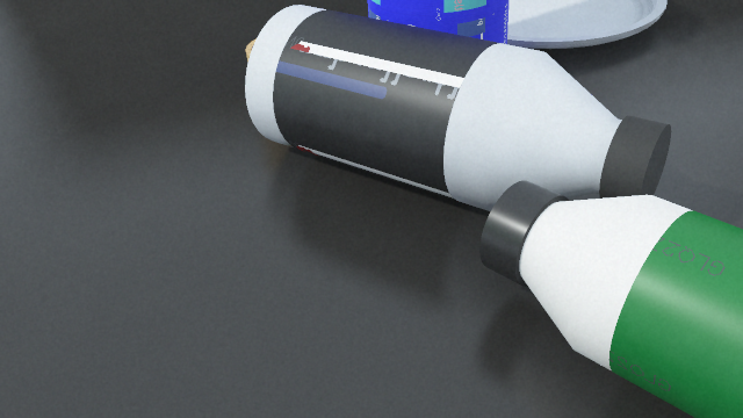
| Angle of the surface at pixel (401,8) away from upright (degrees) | 0 deg |
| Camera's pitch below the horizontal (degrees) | 36 deg |
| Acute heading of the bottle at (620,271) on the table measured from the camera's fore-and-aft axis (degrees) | 43 deg |
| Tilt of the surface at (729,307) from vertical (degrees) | 51 deg |
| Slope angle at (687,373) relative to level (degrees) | 81 deg |
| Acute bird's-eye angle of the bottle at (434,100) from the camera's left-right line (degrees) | 35 deg |
